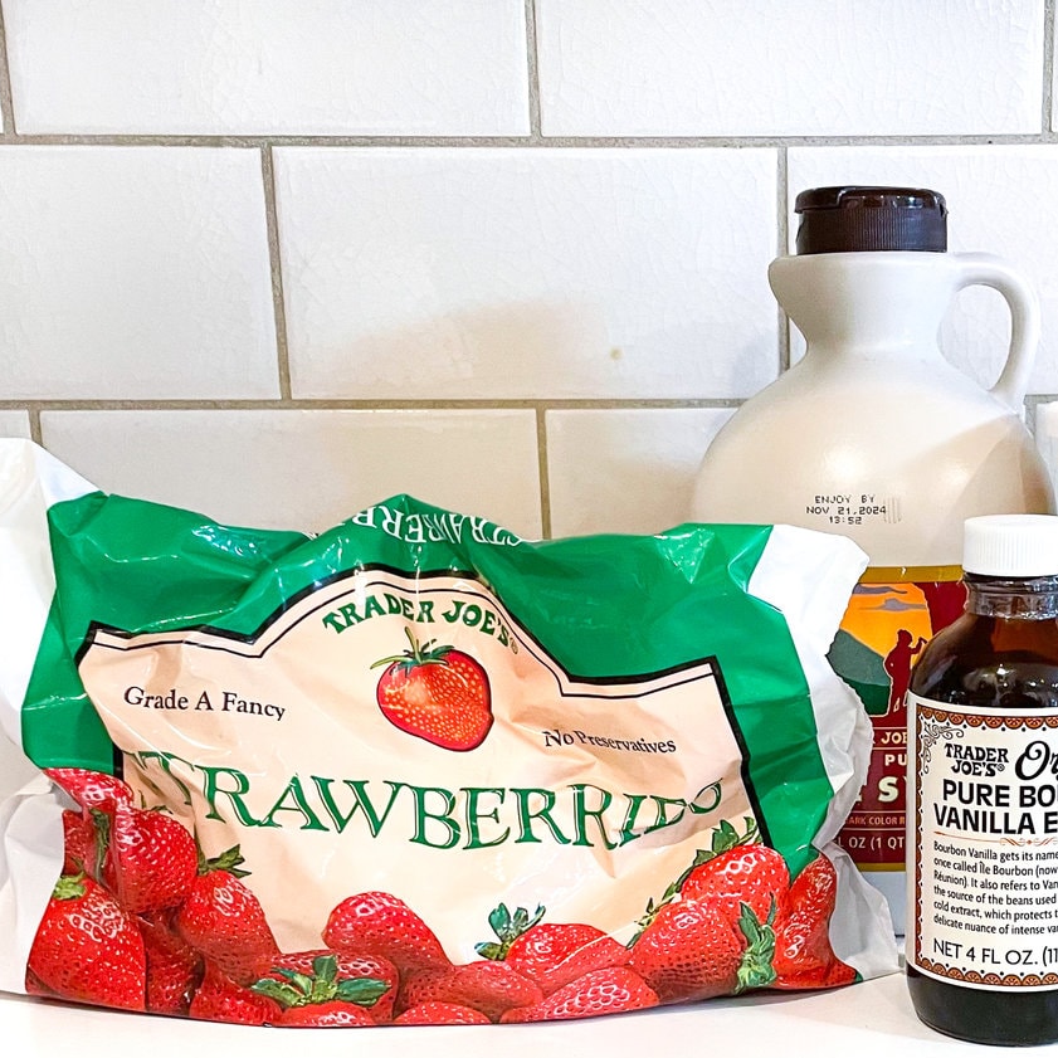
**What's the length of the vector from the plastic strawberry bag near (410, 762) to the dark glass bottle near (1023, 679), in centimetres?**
15.3

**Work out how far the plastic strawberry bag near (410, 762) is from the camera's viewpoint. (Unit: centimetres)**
52.7

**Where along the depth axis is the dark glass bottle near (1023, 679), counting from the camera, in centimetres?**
48.6

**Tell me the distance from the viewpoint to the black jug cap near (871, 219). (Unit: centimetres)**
54.4

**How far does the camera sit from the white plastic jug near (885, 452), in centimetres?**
53.6

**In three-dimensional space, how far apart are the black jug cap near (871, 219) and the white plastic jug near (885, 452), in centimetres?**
6.0

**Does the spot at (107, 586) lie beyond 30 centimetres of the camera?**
yes

